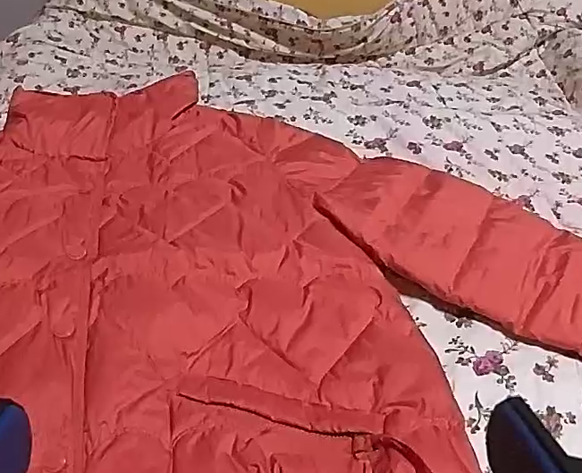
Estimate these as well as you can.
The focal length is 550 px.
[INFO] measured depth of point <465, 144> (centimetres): 69
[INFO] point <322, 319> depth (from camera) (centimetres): 42
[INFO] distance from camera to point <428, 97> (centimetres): 93
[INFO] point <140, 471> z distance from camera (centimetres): 30
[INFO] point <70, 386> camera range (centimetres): 33
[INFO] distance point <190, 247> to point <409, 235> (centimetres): 19
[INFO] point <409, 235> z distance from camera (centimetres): 49
